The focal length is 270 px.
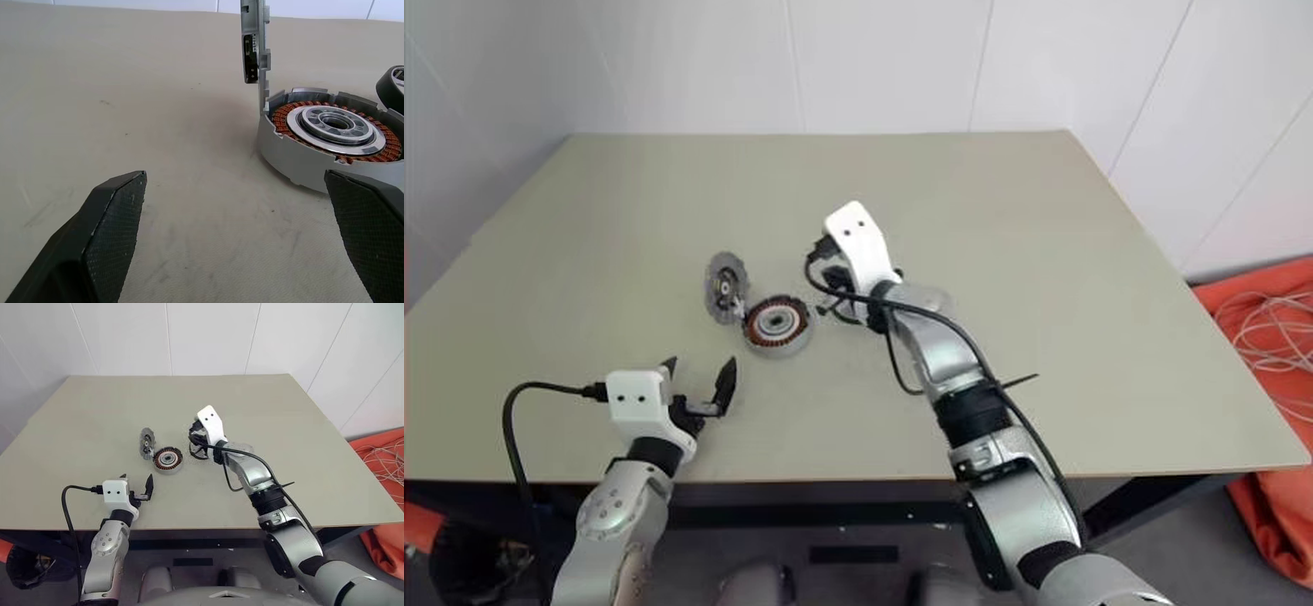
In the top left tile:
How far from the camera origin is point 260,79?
0.141 metres

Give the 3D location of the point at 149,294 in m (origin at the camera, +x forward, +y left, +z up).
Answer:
(0.100, 0.020, -0.056)

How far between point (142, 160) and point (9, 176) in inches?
2.97

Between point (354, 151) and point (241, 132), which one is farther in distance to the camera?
point (241, 132)

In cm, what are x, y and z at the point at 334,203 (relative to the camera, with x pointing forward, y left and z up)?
(9.3, -4.8, -1.9)

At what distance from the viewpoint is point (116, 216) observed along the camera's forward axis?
0.242 feet

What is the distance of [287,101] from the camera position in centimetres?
19.1

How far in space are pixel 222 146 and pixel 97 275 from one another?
131 mm

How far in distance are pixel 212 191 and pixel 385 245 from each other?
0.092 m

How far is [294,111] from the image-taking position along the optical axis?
17.4 cm

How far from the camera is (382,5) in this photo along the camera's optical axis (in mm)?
599

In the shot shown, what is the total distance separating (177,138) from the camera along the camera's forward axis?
0.186 m

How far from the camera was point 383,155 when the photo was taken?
0.145 meters

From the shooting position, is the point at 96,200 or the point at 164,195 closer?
the point at 96,200

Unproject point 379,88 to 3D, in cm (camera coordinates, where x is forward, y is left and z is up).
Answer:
(20.8, -14.4, 5.2)

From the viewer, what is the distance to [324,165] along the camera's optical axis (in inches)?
5.30

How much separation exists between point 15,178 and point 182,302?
118 millimetres

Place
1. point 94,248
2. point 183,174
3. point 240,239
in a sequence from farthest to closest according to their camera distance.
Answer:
point 183,174
point 240,239
point 94,248

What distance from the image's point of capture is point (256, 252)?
118 millimetres

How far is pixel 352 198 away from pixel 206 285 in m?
0.066

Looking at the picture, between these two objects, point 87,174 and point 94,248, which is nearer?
point 94,248

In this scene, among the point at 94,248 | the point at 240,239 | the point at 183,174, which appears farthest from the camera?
the point at 183,174

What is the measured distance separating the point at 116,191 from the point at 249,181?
9.7cm
